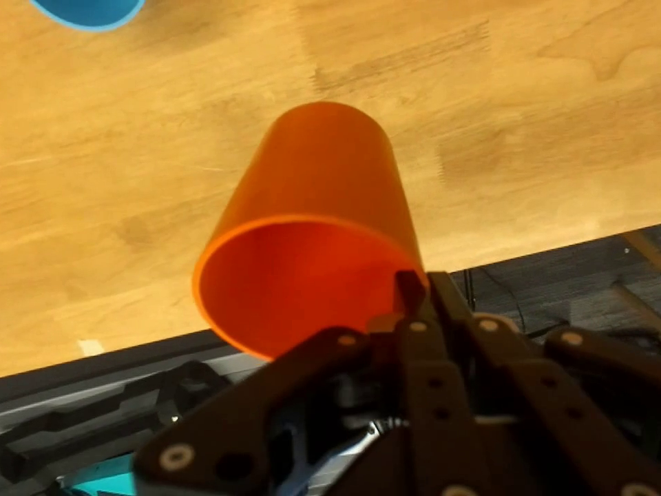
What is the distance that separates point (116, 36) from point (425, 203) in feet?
0.91

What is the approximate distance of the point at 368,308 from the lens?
205 mm

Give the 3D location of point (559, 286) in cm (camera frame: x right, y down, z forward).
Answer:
(74.5, 12.7, 163.4)

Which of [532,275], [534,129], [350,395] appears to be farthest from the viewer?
[532,275]

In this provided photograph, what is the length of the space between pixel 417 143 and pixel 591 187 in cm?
16.1

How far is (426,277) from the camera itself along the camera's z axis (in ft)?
0.53

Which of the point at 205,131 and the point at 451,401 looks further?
the point at 205,131

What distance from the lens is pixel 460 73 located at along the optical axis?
383 mm

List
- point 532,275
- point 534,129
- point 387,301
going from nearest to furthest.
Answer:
point 387,301 → point 534,129 → point 532,275

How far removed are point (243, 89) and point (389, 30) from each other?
118 millimetres

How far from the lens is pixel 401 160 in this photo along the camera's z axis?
0.43 meters

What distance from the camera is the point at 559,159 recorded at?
425 millimetres

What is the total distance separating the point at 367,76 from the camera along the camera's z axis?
38.5 centimetres

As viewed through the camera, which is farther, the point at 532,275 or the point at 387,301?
the point at 532,275

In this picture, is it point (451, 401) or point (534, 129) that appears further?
point (534, 129)

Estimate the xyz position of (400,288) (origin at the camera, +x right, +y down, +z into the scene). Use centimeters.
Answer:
(2.2, 1.2, 15.5)

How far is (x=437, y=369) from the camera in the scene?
0.10 m

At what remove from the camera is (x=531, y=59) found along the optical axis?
1.238 feet

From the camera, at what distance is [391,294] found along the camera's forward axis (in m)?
0.20

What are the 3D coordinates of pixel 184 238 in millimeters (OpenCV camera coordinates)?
(-135, -9, 471)

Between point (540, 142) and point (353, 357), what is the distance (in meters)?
0.36

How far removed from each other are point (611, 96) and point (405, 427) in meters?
0.40

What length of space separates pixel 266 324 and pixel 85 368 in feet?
2.11
